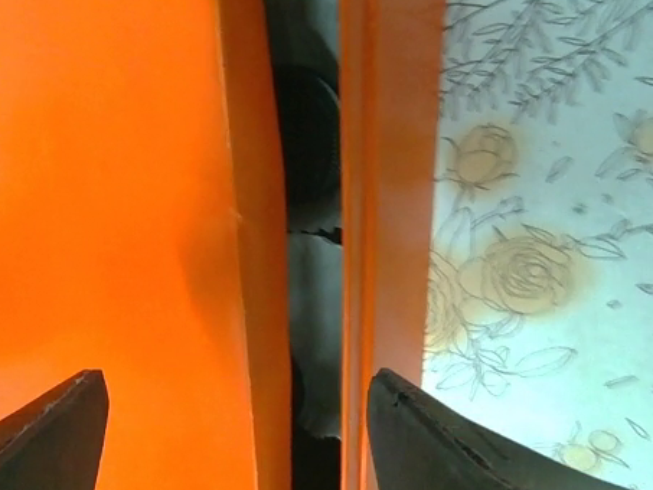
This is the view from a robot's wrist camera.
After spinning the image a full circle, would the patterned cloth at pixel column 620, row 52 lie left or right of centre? Right.
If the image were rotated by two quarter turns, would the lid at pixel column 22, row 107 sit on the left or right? Right.
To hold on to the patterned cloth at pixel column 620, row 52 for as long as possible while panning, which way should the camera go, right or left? Right.
